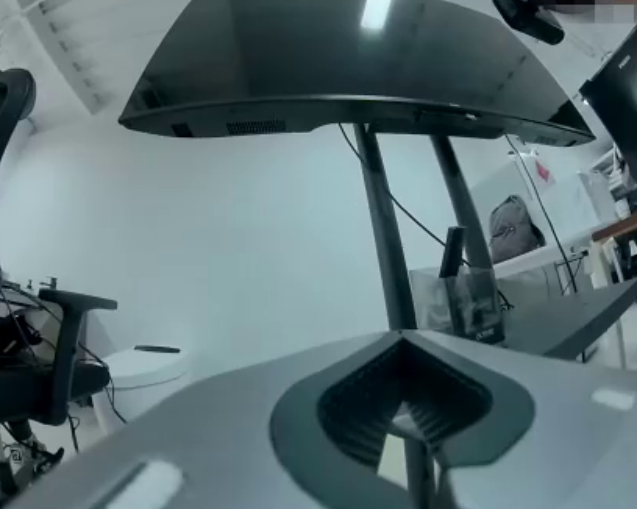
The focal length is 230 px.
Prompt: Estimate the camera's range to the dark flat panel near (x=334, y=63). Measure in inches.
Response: About 15.6 inches.

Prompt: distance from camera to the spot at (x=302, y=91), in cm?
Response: 37.1 centimeters or so.

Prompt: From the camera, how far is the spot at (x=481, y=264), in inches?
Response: I'd estimate 18.6 inches.

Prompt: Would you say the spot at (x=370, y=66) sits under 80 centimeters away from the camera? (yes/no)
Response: Yes.

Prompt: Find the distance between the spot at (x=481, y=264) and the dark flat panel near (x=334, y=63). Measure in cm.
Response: Just about 55.3 centimeters.

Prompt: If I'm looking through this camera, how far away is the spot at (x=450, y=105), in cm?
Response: 38.6 centimeters.

